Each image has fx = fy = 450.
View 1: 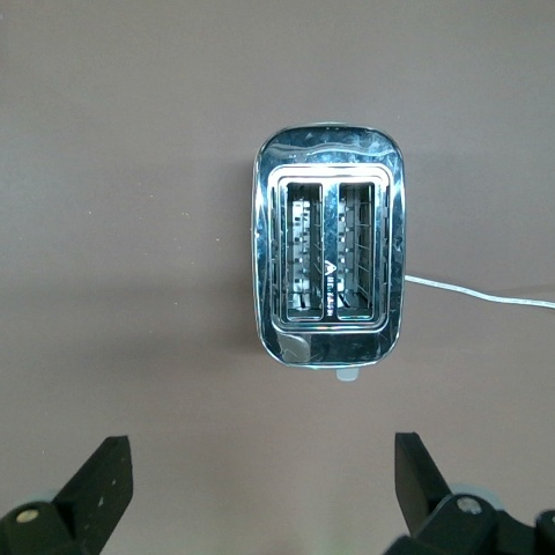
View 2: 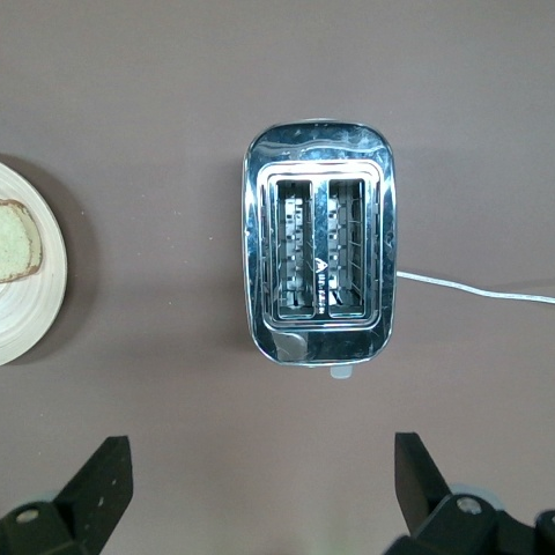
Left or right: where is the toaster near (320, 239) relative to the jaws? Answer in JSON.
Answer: {"answer": "right"}
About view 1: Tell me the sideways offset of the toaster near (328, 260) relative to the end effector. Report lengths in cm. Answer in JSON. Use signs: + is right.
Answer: {"right_cm": 5.0}
